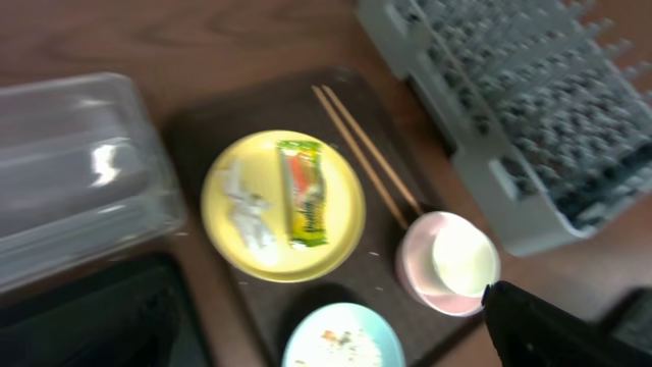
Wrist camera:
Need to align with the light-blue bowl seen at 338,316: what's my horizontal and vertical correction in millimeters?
11 to the right, 210 down
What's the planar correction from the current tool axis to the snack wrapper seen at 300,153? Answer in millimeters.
37 to the left, 79 down
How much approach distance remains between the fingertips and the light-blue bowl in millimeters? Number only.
184
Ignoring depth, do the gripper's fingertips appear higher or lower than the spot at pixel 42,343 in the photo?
higher
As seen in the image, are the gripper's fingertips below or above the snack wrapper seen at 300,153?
below
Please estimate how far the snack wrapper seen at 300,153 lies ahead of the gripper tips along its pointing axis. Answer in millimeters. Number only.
326
